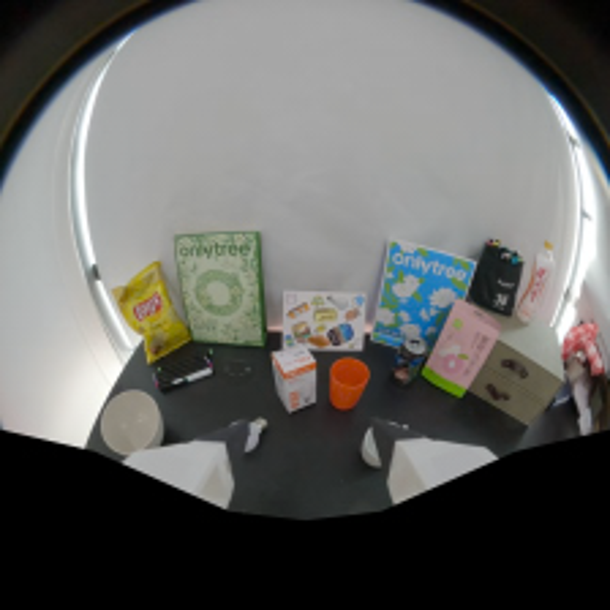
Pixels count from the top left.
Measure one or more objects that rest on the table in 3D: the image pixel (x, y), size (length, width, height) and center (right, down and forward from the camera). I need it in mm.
1. white orange box: [295, 368], [66, 62, 128], [-22, 150, 430] mm
2. orange cup: [349, 377], [76, 67, 92], [80, 164, 446] mm

